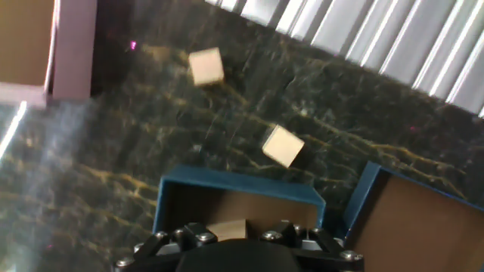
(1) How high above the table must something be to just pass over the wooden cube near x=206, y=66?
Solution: 3.0 cm.
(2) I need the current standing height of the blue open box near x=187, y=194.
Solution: 6.4 cm.
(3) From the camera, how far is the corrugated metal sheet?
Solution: 35.8 cm.
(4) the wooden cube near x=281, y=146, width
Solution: 3.2 cm.
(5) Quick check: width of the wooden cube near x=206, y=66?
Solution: 3.0 cm.
